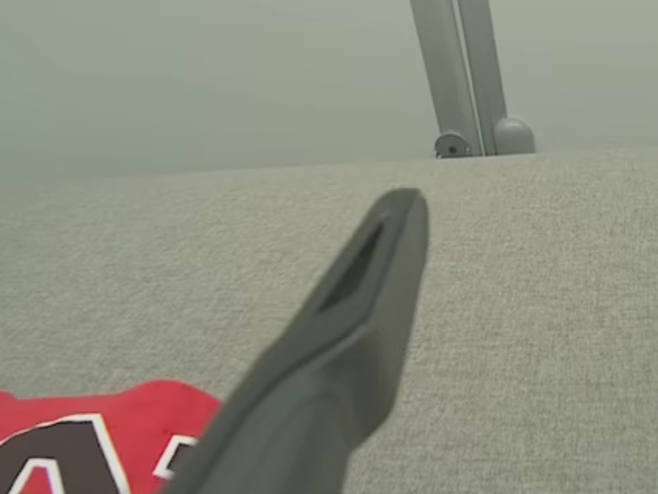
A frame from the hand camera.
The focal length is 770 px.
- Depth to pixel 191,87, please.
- roughly 85.2 cm
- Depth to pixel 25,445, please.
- roughly 27.0 cm
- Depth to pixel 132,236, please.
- roughly 46.2 cm
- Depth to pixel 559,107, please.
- roughly 72.8 cm
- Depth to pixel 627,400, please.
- roughly 25.8 cm
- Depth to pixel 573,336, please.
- roughly 29.2 cm
